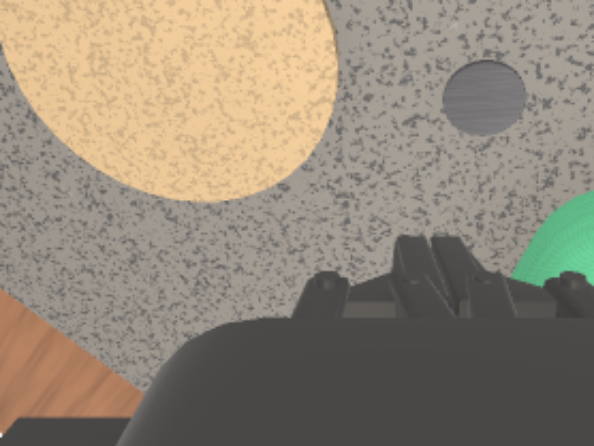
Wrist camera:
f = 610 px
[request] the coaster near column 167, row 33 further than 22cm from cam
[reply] no
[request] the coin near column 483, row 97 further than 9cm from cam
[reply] yes
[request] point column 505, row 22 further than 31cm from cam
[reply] no
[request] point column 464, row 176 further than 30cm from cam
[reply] no
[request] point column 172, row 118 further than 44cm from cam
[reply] no
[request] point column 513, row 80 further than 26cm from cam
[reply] no
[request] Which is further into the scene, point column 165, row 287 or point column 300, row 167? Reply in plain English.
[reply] For point column 165, row 287 versus point column 300, row 167, the deeper object is point column 165, row 287.
